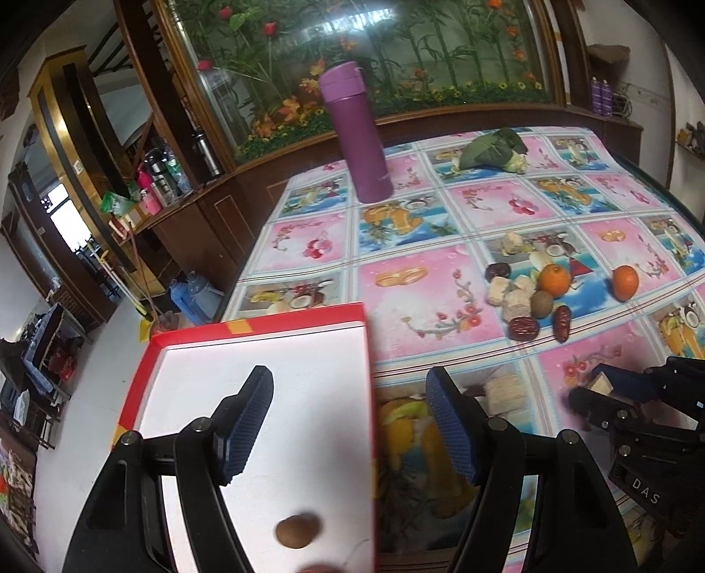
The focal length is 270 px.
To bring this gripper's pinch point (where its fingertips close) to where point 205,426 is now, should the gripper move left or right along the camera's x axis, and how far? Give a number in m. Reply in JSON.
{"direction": "left", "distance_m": 0.044}

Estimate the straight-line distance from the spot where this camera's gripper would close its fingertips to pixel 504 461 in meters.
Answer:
0.087

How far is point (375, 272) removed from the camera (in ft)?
0.967

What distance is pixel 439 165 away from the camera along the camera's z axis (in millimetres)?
446

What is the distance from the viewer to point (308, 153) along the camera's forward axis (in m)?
1.157

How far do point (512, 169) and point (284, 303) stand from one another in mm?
422

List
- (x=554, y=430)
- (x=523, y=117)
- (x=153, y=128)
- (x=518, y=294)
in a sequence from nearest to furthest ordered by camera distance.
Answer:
1. (x=554, y=430)
2. (x=518, y=294)
3. (x=523, y=117)
4. (x=153, y=128)

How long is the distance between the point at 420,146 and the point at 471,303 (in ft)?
1.334

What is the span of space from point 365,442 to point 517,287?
6.85 inches

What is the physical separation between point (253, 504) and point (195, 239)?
1.517 m

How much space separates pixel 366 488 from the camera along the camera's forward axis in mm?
145

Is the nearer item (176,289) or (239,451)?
(239,451)

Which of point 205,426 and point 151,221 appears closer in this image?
point 205,426

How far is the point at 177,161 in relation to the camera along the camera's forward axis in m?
1.179

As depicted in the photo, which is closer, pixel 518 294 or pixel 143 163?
pixel 518 294

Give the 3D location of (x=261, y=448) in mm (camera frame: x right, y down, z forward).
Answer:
(-67, 114, 178)

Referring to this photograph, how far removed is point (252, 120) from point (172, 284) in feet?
3.614

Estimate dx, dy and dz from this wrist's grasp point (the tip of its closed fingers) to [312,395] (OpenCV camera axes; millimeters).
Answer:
(-29, 42, 73)

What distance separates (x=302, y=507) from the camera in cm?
14.1

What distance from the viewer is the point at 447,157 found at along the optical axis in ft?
1.473

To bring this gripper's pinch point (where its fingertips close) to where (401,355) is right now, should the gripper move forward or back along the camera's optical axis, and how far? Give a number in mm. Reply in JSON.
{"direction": "forward", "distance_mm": 85}

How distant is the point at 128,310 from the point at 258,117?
260.3 centimetres

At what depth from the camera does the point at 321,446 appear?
0.565ft

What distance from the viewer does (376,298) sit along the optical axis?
0.269m

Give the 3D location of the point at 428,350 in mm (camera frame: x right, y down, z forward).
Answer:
(63, 42, 211)

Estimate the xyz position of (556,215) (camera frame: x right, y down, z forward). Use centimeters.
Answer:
(27.2, -10.9, 26.8)

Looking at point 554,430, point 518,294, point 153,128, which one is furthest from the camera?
point 153,128
